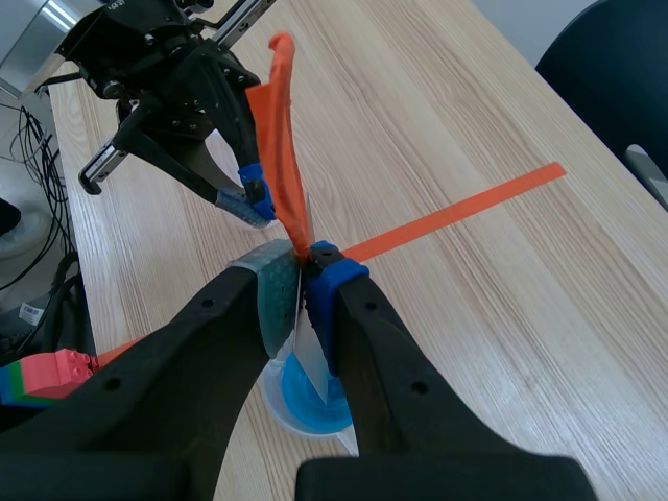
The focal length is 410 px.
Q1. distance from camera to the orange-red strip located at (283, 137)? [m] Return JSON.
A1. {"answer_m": 0.105}

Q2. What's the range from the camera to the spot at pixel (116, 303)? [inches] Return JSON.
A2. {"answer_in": 16.7}

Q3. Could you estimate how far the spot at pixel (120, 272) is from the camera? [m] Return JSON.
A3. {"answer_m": 0.439}

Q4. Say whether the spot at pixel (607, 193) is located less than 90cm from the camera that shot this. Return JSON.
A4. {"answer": true}

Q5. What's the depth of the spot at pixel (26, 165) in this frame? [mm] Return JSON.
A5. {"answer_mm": 1281}

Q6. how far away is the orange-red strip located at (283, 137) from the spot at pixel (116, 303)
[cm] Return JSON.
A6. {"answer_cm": 39.8}

